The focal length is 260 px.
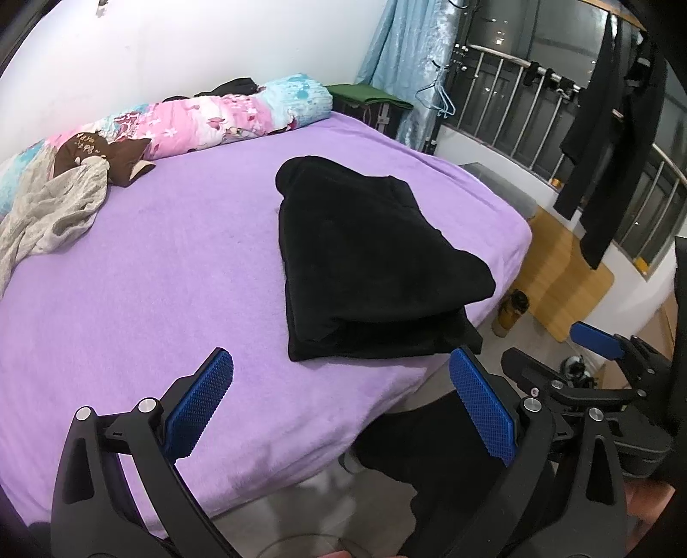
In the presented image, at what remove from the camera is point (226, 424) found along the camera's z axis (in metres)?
0.29

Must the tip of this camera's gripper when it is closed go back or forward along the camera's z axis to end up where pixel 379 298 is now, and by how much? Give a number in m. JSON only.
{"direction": "forward", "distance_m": 0.184}

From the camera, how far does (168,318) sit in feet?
1.19

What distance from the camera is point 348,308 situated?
306 millimetres

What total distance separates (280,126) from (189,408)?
1.21m

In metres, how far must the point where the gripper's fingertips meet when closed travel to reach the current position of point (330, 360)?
0.27

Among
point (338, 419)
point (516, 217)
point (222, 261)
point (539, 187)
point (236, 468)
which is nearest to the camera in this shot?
point (236, 468)

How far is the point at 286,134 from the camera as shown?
3.304ft

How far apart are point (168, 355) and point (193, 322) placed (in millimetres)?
69

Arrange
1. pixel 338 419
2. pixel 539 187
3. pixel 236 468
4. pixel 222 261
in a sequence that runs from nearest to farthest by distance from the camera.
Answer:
pixel 236 468 → pixel 338 419 → pixel 222 261 → pixel 539 187

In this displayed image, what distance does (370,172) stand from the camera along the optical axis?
2.564 feet

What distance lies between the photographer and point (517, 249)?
69.8 cm

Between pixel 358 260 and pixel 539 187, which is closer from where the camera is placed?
pixel 358 260

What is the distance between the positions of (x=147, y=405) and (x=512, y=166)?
156.4 centimetres

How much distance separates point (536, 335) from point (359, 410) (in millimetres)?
1270

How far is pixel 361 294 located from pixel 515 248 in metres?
0.65

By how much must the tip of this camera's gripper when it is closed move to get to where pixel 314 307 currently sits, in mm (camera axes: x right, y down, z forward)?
(-31, -4, 185)

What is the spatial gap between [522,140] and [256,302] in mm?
1639

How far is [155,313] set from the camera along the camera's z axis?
0.36 metres

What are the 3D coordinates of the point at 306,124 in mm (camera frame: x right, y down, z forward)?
(-164, -749, 1097)

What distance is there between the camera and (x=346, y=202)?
0.41 meters

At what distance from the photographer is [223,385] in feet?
0.33

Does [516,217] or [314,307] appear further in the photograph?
[516,217]

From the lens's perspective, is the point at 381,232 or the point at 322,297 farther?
the point at 381,232

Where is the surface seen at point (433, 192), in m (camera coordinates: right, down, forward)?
(0.284, -0.275, 0.756)

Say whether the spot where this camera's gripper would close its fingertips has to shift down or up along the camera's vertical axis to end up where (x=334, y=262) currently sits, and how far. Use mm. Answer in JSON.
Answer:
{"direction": "up", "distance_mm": 61}

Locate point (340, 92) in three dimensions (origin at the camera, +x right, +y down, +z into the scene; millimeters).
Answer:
(-3, -1053, 1209)
